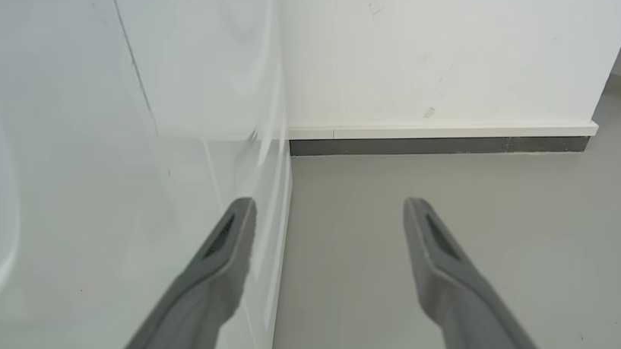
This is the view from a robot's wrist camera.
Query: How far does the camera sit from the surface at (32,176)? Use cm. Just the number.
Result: 18.9
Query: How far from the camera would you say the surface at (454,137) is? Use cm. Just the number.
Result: 82.6
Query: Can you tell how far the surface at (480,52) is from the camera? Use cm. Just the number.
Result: 73.4
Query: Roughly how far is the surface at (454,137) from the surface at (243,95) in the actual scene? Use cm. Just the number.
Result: 61.6
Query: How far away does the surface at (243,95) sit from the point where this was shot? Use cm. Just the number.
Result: 34.4
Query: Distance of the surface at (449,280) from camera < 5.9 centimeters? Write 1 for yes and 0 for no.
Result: 0
